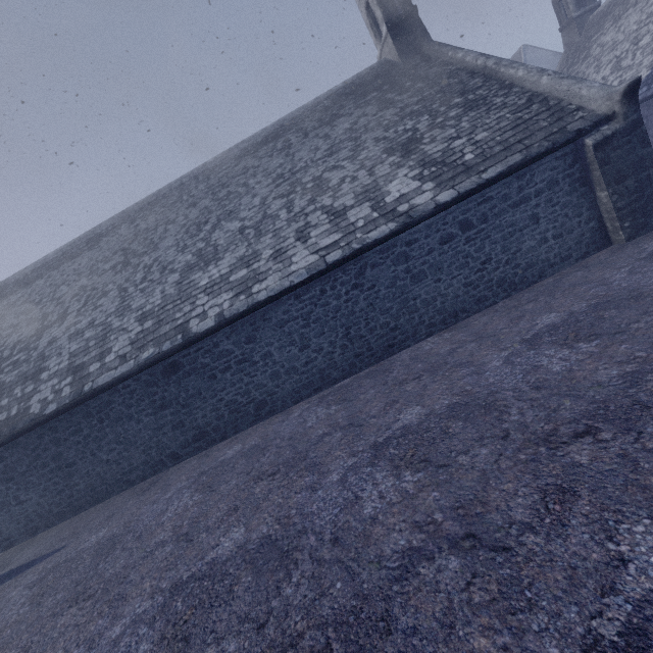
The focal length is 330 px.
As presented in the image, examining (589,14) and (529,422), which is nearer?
(529,422)

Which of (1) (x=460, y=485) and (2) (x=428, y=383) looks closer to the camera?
(1) (x=460, y=485)

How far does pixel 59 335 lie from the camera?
1052 centimetres

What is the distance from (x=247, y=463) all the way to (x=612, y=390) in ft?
20.5

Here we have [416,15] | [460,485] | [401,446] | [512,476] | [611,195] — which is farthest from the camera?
[416,15]

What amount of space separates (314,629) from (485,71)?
13692 millimetres

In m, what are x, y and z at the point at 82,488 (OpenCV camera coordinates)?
(-6.88, 4.55, 9.19)

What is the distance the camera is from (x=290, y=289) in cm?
812

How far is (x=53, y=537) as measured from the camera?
8.58 m

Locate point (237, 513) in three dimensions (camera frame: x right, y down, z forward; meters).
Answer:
(-1.45, 3.05, 5.31)

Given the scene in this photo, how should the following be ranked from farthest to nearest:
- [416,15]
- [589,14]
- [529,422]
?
[589,14]
[416,15]
[529,422]

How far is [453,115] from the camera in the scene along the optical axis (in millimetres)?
9500

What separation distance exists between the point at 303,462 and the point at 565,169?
8970mm

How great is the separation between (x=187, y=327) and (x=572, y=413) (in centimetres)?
816

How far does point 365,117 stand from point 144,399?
443 inches

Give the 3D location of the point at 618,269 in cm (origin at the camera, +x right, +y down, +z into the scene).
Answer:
(598, -116, 668)

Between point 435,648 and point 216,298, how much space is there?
8051 mm

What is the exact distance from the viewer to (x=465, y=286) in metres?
8.30

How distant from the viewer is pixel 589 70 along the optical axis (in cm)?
1933

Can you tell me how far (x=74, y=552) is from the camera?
7027 millimetres

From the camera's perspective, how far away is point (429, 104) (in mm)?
10242

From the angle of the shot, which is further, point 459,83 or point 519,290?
point 459,83

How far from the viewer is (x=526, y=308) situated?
7148 millimetres
